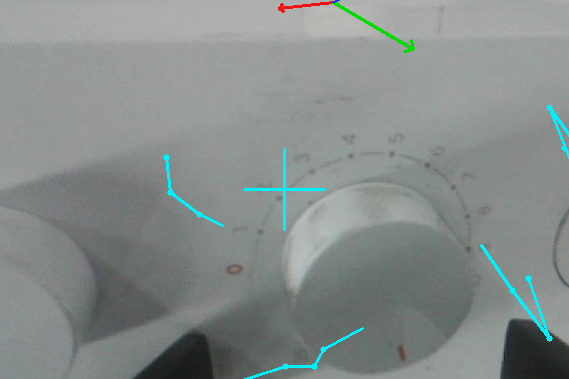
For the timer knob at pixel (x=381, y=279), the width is 35 millimeters.
